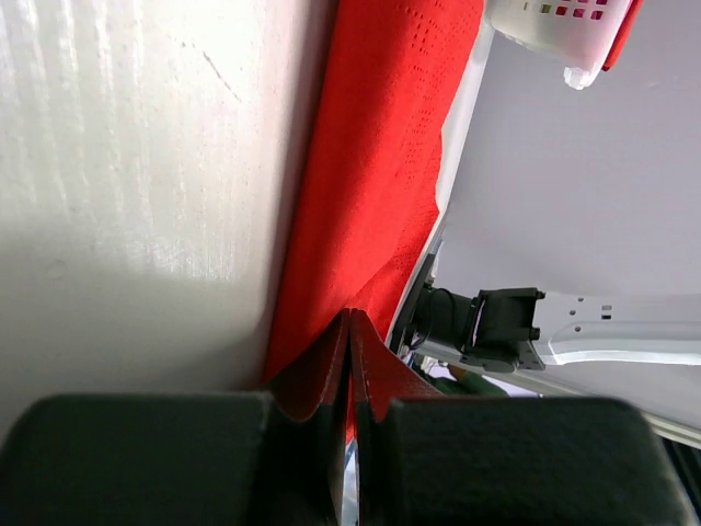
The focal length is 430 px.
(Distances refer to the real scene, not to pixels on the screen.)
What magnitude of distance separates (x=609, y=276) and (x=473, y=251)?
0.744 ft

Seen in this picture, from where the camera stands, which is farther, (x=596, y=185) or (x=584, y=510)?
(x=596, y=185)

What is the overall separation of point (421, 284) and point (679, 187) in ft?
1.53

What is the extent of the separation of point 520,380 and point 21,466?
0.90 m

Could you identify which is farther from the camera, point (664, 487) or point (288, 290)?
point (288, 290)

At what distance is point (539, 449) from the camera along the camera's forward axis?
0.03 m

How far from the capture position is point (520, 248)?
752 mm

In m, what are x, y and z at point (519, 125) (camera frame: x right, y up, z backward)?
(0.263, 0.228, -0.676)

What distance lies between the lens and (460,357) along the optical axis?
1.577ft

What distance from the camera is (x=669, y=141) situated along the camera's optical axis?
620 millimetres

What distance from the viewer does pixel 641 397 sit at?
0.76 m

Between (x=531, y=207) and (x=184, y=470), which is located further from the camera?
(x=531, y=207)

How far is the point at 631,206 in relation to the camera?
668mm

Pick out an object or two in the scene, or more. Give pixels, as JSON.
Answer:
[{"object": "red sheet", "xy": [383, 163]}]

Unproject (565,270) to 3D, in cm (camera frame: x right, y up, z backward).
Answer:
(36.8, -0.1, -74.0)

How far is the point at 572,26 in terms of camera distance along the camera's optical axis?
368 mm

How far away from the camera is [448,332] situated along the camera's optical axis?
476 millimetres

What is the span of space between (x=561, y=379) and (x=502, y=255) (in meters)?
0.28
